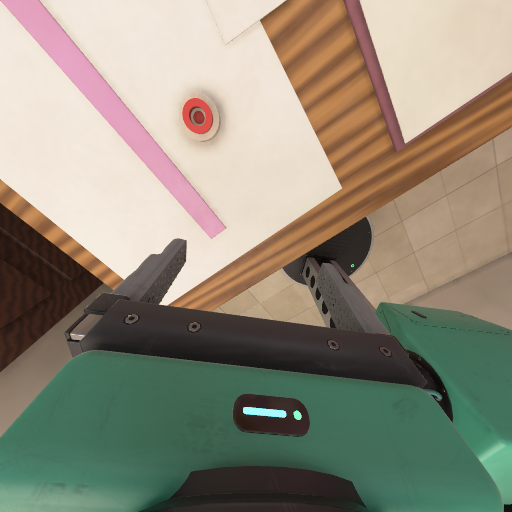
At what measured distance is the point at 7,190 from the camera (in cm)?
52.9

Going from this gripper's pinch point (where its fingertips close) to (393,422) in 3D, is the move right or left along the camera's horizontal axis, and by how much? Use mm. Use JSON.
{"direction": "right", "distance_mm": 38}

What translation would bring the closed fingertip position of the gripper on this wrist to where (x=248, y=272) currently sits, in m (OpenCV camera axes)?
(-0.024, 0.050, 0.499)

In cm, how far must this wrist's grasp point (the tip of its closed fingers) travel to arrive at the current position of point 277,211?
43.4

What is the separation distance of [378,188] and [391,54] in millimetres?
279

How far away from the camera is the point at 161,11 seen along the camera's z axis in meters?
0.390

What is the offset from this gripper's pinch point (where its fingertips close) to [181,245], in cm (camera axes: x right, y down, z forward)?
(-5.3, -1.2, -2.0)

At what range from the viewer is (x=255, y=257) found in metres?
0.640

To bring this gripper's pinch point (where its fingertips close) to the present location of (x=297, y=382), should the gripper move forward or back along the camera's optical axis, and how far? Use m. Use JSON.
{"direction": "back", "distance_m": 0.107}

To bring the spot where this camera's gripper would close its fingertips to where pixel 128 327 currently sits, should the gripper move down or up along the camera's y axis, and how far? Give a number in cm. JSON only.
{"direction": "down", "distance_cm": 1.8}

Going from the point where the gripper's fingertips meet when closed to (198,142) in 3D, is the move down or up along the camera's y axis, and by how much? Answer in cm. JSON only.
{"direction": "up", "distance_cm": 28.5}

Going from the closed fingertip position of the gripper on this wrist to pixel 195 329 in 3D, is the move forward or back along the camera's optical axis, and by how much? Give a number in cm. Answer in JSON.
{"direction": "back", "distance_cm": 9.8}

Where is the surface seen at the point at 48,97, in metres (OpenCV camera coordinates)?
(-0.464, -0.354, 0.443)

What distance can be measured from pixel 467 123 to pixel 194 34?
66.8 centimetres

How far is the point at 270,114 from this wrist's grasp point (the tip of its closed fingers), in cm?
45.8

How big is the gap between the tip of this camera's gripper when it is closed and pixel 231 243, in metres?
0.456

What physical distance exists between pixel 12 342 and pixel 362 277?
1.896 m

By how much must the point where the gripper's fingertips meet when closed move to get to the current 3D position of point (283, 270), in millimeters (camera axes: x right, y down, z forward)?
(169, 84, 1047)

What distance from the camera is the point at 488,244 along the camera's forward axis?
1.478 meters

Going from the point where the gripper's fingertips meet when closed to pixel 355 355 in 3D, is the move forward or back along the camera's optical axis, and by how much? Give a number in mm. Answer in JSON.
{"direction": "back", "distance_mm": 94}
